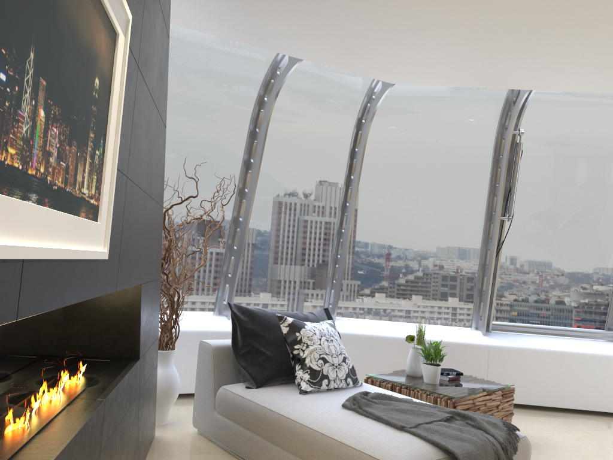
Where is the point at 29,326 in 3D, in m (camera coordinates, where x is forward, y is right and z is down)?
(2.18, -1.14, 0.39)

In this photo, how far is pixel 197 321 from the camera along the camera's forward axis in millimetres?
5130

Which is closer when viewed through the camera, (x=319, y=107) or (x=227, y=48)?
(x=227, y=48)

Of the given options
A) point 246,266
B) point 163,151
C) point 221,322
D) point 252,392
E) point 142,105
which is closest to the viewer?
point 142,105

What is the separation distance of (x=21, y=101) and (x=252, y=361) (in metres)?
3.04

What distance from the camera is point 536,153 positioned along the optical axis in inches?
220

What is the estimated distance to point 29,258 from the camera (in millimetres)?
1015

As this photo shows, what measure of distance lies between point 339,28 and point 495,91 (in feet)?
7.74

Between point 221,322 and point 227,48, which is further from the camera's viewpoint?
point 221,322

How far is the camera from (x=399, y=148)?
5.71 meters

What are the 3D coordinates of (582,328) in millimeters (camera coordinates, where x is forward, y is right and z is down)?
(5812, 3018, 1078)

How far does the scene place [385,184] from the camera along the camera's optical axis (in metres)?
5.81

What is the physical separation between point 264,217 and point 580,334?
3656 millimetres

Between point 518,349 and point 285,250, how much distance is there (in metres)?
2.64

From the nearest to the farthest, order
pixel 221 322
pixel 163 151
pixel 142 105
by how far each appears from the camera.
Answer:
pixel 142 105 → pixel 163 151 → pixel 221 322

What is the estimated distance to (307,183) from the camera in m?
5.63

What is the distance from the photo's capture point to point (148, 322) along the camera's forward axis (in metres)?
2.97

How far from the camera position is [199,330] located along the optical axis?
498 cm

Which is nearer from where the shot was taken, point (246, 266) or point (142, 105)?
point (142, 105)

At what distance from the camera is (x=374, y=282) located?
19.9ft

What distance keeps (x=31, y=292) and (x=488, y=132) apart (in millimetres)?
5229

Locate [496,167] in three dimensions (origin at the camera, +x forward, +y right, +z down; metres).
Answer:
(5.62, 2.01, -0.66)

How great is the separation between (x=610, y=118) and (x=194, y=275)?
447 centimetres
